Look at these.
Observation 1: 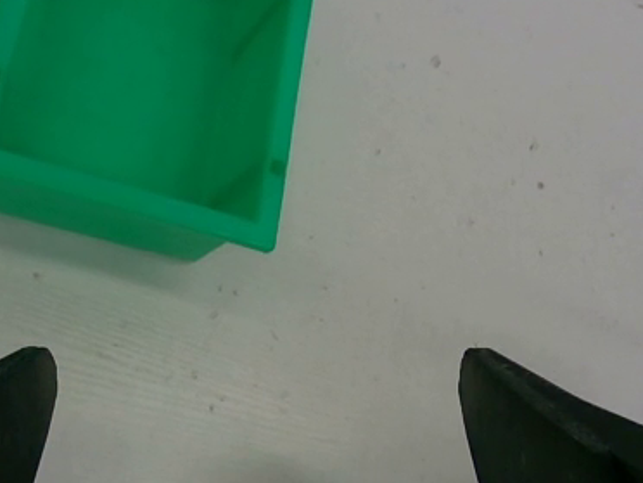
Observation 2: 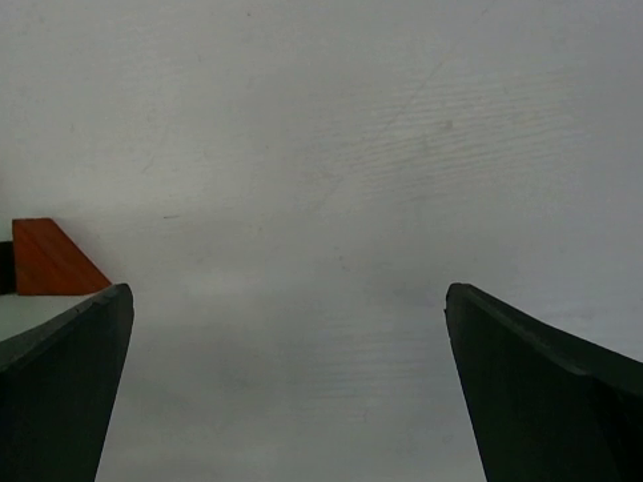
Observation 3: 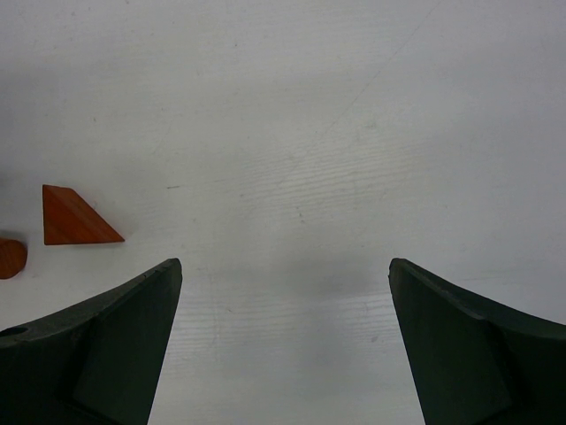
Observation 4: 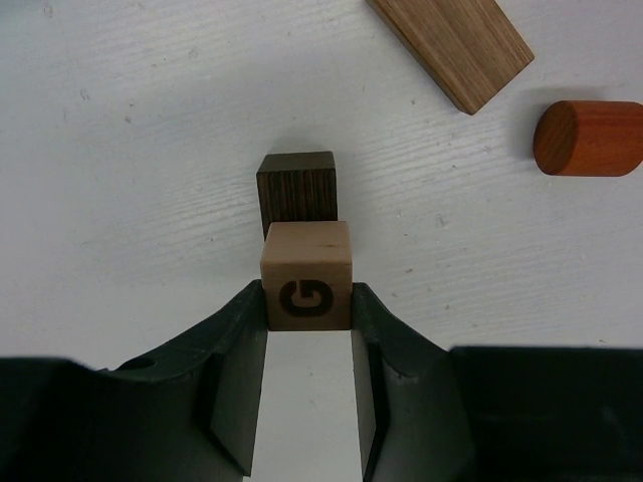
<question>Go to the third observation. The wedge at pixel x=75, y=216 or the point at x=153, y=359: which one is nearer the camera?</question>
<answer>The point at x=153, y=359</answer>
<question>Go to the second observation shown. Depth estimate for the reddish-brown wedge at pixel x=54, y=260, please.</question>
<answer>10.5 in</answer>
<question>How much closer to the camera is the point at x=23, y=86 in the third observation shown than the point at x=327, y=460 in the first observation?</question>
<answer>3.2 in</answer>
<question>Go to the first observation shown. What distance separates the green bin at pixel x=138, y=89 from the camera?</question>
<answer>13.9 in</answer>
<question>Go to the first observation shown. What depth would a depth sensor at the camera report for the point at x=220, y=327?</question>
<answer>12.9 in</answer>
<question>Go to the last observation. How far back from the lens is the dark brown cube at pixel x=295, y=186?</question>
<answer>5.8 in</answer>
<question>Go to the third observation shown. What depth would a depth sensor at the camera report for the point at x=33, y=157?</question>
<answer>10.0 in</answer>
